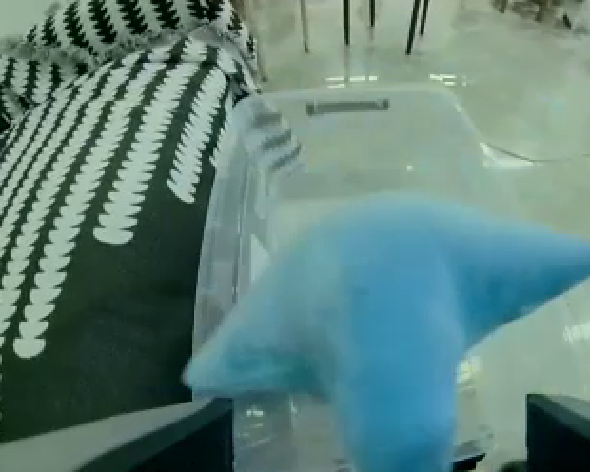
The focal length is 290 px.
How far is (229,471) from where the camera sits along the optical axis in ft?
0.303

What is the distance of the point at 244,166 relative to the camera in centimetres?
55.7

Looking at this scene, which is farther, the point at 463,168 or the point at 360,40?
the point at 360,40

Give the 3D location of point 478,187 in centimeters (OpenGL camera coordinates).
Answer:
(31.4, 9.4, -43.4)

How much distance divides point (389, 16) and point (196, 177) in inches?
74.59

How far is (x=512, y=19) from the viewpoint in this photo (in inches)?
62.96

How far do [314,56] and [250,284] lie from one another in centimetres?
125.5

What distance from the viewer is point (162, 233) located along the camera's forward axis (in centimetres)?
34.3

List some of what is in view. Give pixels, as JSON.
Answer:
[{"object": "clear storage bin", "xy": [360, 149]}]

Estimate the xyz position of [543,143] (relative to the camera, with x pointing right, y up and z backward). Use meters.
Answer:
(0.883, 0.380, -0.788)

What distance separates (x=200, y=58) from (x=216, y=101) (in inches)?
4.25

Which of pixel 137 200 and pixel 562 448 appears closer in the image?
pixel 562 448

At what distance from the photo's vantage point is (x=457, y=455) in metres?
0.198

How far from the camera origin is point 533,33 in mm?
1443

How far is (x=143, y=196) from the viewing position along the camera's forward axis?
1.155ft

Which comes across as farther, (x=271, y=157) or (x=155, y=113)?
(x=271, y=157)

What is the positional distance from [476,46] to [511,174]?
1094mm

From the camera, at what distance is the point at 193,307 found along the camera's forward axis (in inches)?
13.15
